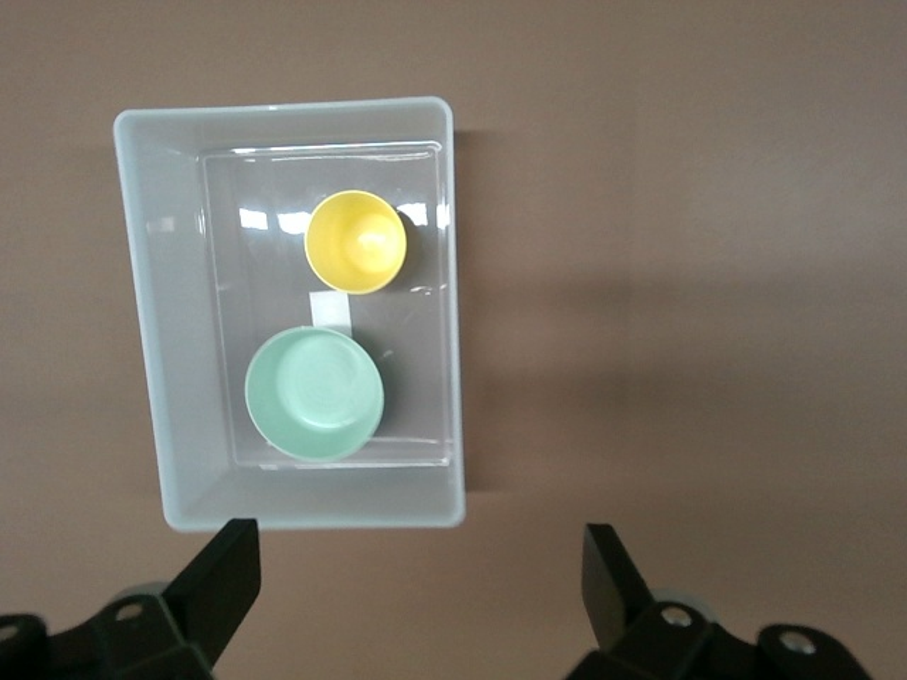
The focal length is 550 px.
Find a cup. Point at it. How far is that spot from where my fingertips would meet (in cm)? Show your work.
Where the fingertips would meet: at (423, 553), depth ≈ 16.4 cm
Cup: at (313, 381), depth ≈ 51.6 cm
Forward = object depth - fingertip depth = 51.6 - 16.4 = 35.2 cm
Right of the fingertips ≈ -12.5 cm
Down from the fingertips ≈ -2.9 cm
Distance = √(forward² + right² + down²) = √(35.2² + (-12.5)² + (-2.9)²) = 37.5 cm
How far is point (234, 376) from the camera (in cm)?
52.3
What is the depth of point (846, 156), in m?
0.476
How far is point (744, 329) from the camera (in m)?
0.501
